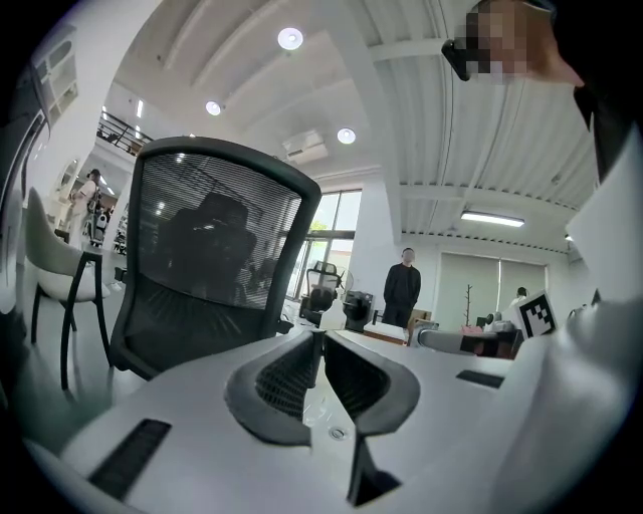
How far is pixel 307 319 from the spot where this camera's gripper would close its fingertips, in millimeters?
1629

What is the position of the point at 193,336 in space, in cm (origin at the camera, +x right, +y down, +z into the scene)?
(-30.5, 19.6, 28.1)

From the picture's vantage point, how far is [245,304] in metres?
0.33

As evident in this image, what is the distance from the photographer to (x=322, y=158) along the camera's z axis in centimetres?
460.9

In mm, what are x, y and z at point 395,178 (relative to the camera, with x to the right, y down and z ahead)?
(1005, -1040, 1760)

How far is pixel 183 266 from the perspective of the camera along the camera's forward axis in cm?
27.3

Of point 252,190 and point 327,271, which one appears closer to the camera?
point 252,190

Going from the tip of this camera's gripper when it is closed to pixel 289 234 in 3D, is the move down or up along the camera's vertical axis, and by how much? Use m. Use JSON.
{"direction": "up", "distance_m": 0.099}

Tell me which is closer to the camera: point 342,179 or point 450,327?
point 450,327

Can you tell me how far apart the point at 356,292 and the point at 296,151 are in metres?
4.40

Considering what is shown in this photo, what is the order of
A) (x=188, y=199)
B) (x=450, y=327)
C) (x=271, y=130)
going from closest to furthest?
1. (x=188, y=199)
2. (x=450, y=327)
3. (x=271, y=130)

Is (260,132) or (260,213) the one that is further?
(260,132)

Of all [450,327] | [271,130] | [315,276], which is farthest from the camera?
[271,130]

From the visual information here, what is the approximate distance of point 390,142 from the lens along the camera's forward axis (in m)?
1.29

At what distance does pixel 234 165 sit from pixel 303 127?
5159 millimetres

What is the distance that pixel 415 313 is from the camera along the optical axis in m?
2.79

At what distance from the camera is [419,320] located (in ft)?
8.09

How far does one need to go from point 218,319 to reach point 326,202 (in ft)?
18.04

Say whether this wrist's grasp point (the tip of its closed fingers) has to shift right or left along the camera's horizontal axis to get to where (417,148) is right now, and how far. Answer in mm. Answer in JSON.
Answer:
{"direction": "right", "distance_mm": 1151}

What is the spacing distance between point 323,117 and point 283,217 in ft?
15.86

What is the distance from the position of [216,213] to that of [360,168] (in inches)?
192.15

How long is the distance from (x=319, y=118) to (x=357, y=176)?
206.8 cm

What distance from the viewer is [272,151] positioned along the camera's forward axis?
4801mm

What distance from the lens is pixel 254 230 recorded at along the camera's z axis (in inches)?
11.35

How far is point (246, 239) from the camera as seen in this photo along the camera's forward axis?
290 mm

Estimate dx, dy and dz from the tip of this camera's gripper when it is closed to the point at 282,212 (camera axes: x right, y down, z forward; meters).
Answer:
(-0.080, -0.141, 0.178)

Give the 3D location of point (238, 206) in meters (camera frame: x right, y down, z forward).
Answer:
(-0.155, -0.097, 0.266)
